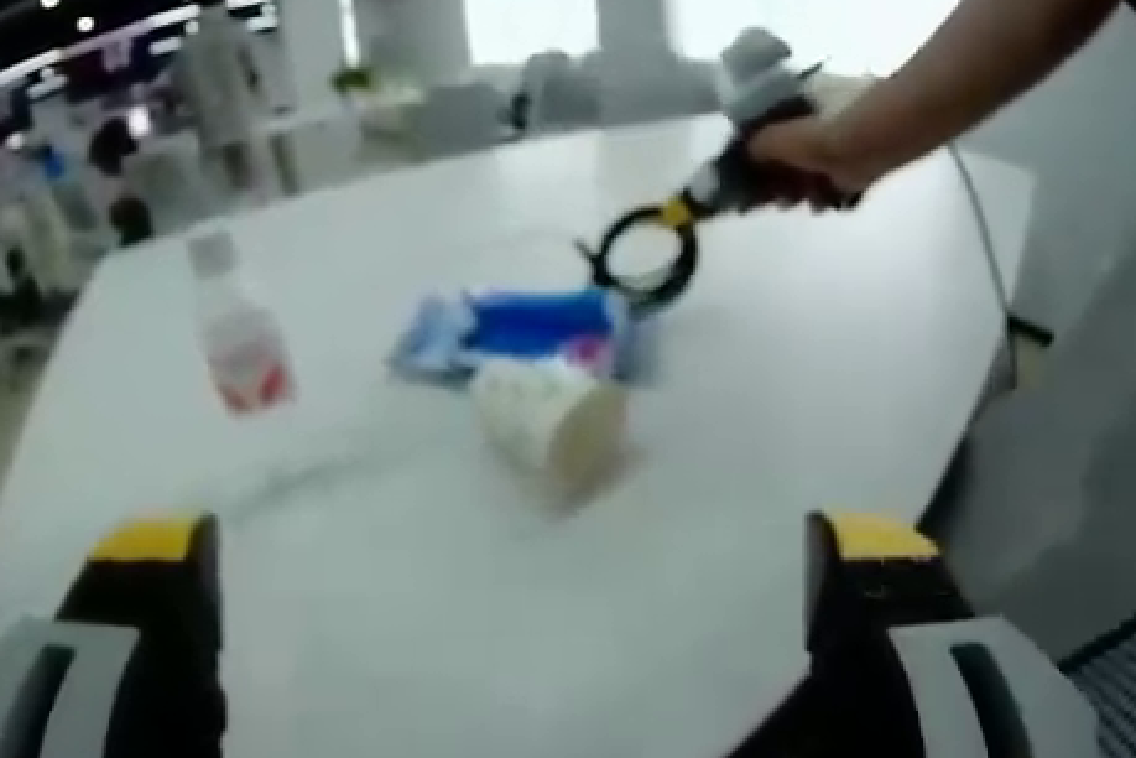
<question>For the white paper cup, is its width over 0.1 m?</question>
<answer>No.</answer>
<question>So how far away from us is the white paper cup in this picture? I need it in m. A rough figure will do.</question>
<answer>That's 0.28 m.</answer>
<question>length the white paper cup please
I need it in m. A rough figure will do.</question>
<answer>About 0.10 m.</answer>
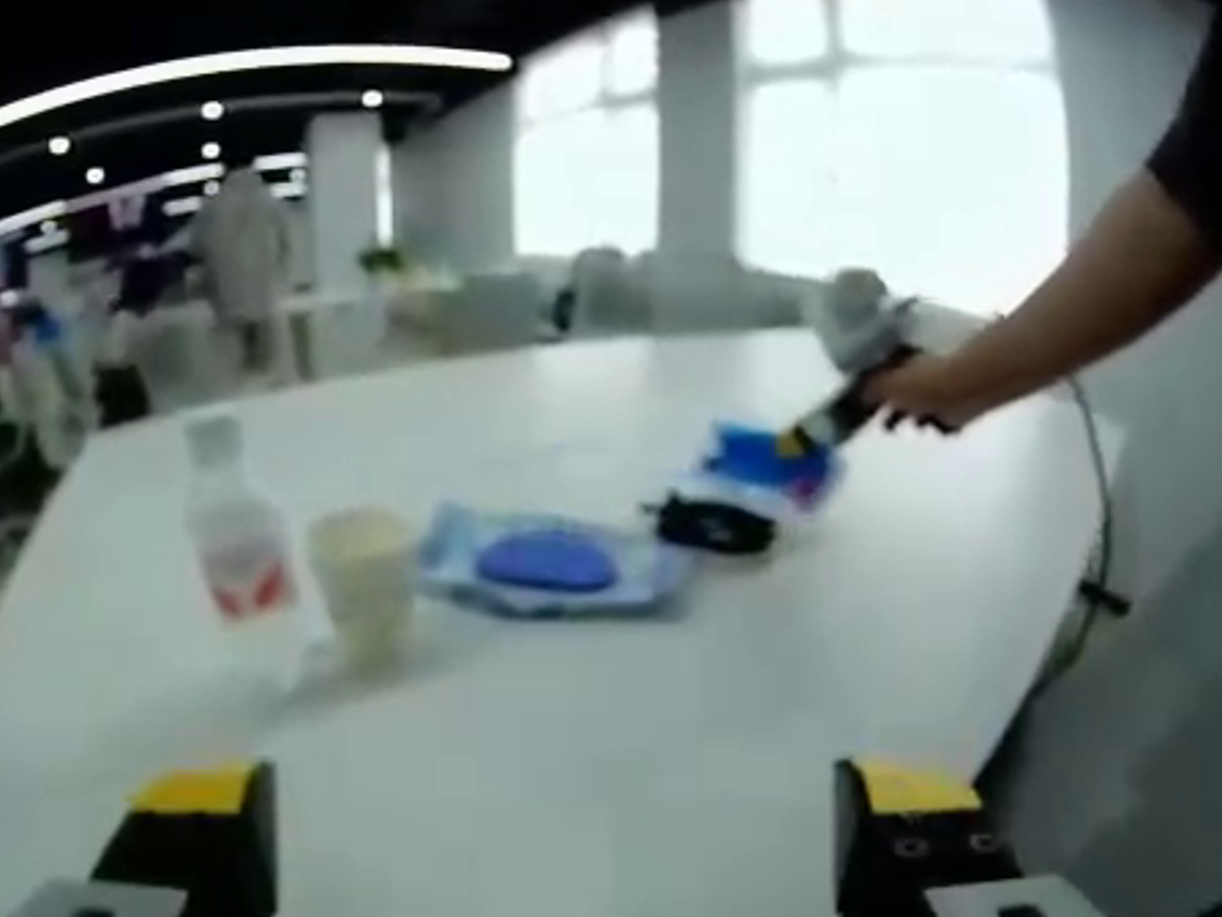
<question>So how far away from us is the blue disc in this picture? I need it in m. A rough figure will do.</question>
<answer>That's 0.44 m.</answer>
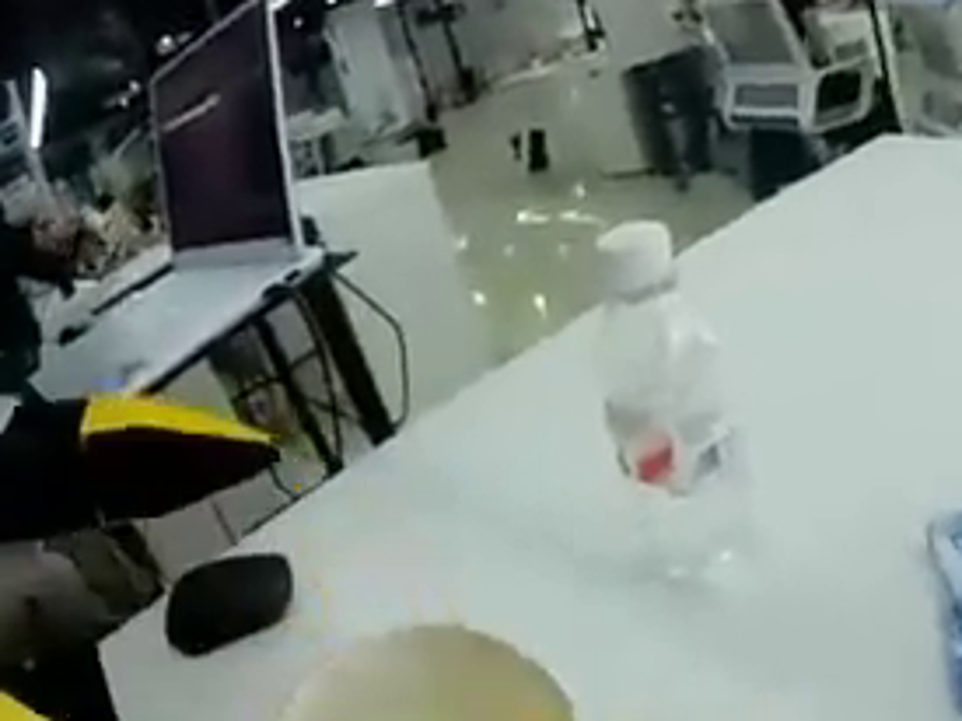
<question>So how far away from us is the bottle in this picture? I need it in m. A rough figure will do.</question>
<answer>That's 0.32 m.</answer>
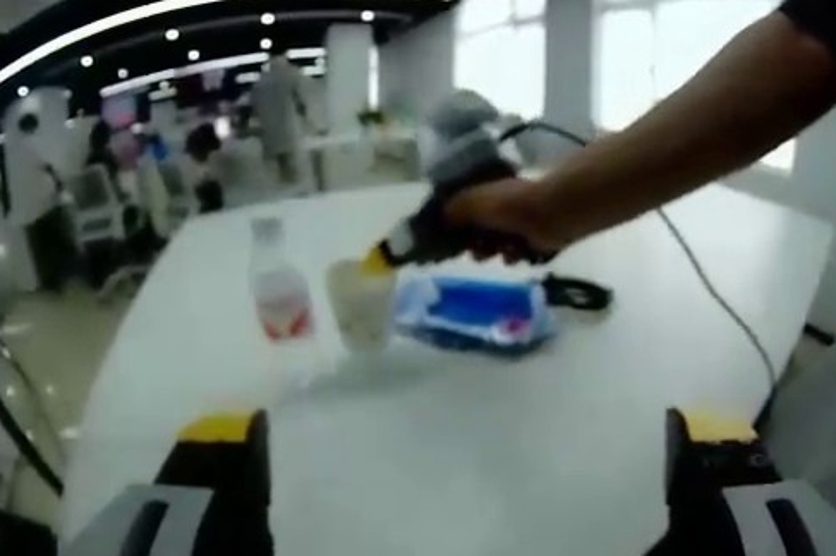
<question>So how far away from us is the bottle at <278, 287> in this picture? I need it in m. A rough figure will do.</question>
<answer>That's 0.28 m.</answer>
